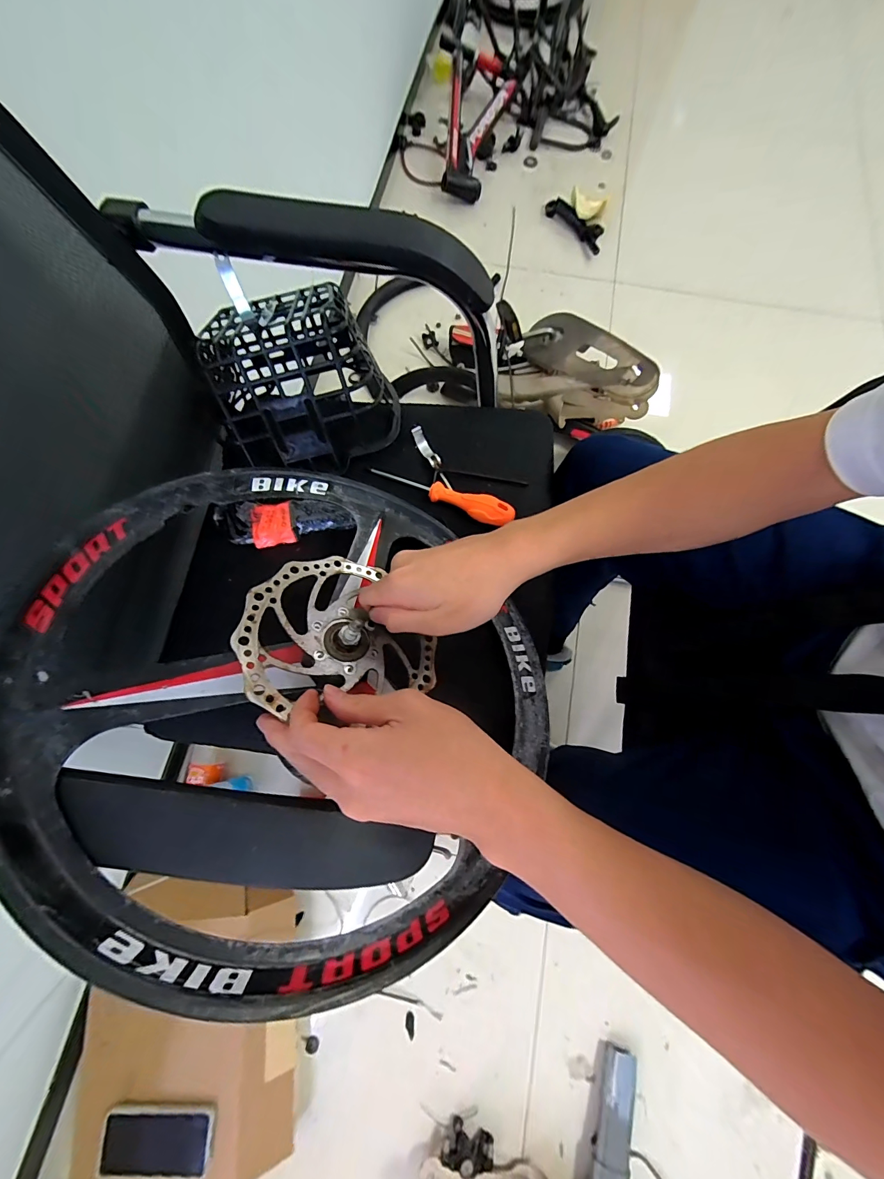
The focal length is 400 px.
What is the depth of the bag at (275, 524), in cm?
48.9
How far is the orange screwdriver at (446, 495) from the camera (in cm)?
48.7
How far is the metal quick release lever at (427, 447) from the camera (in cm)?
50.8
